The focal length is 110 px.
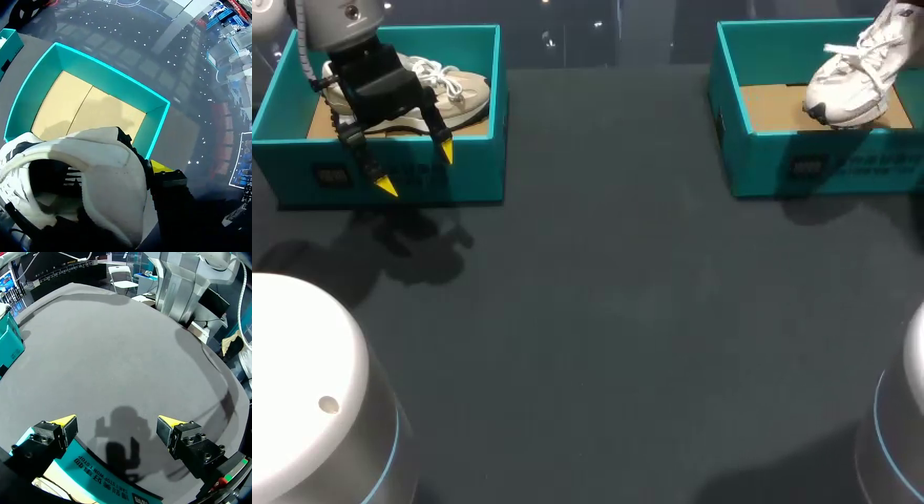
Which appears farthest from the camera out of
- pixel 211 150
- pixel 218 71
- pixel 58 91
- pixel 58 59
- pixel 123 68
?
pixel 218 71

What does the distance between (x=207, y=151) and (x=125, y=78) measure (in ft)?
1.807

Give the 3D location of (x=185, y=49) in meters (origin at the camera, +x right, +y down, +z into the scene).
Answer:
(0.341, -0.463, 0.484)

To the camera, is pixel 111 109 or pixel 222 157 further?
pixel 222 157

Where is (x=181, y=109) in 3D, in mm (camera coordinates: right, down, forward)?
(238, -69, 437)

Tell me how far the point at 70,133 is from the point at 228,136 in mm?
922

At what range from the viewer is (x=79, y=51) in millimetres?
216

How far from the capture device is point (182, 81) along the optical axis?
452 mm

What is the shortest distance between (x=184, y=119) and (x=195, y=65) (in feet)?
1.176

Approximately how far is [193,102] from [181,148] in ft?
0.766

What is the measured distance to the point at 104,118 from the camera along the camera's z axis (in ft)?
1.165

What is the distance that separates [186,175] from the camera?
42.5cm

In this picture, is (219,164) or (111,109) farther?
(219,164)

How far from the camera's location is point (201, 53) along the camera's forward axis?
0.526 metres

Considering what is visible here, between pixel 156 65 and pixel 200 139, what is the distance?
413mm

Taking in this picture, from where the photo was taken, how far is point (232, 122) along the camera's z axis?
56.4 centimetres

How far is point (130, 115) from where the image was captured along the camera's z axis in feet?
1.226

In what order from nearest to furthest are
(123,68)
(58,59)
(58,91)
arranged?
(58,59), (58,91), (123,68)

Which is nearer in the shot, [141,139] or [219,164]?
[141,139]

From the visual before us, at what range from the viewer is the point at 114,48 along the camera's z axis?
1.266 feet

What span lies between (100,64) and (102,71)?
21 millimetres

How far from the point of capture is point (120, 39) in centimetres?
39.4

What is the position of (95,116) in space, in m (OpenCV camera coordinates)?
(-0.098, -0.030, 0.350)
